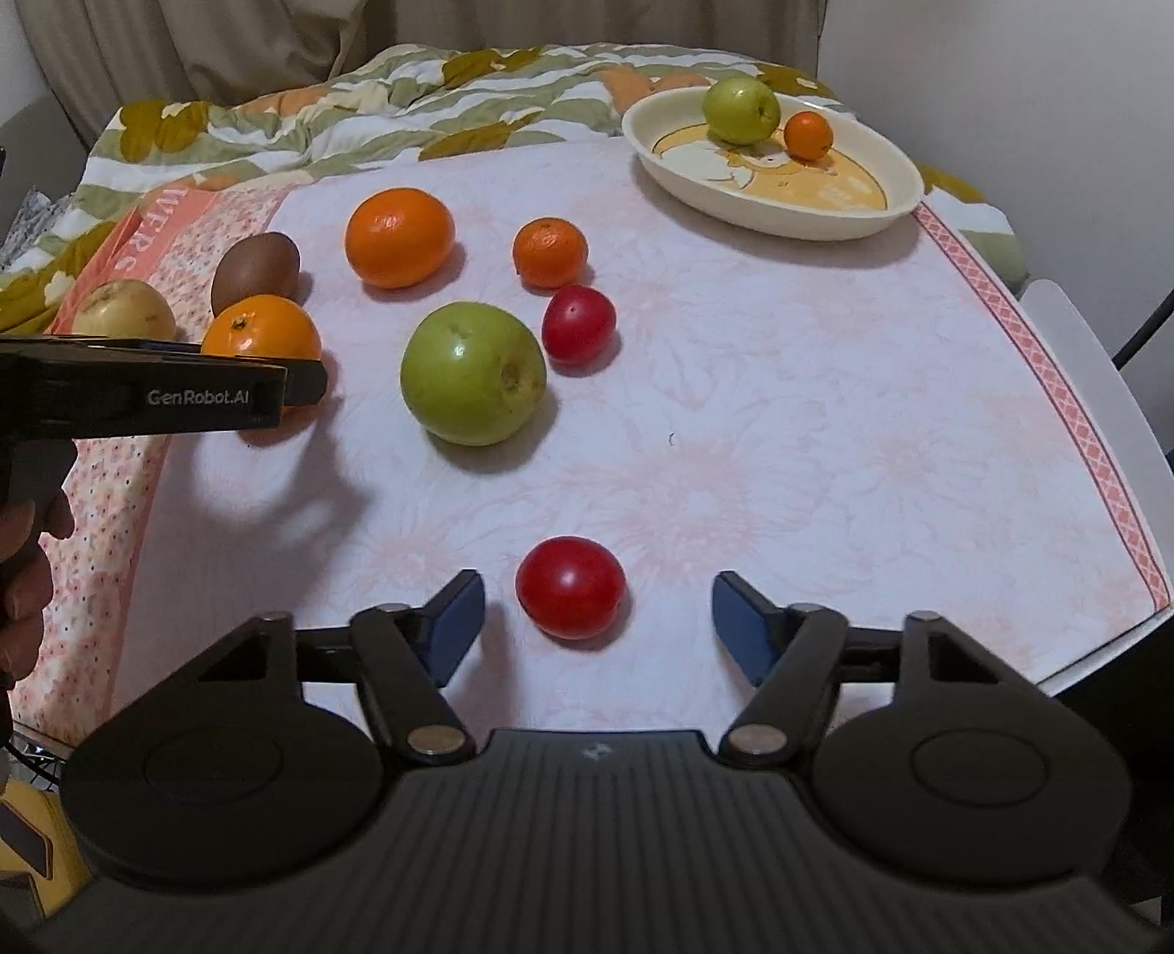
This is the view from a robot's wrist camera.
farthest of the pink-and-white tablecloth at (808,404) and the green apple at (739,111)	green apple
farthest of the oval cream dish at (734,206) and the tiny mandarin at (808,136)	tiny mandarin
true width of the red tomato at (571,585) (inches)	1.3
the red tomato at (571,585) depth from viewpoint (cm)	15.5
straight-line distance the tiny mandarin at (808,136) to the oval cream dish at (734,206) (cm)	13.4
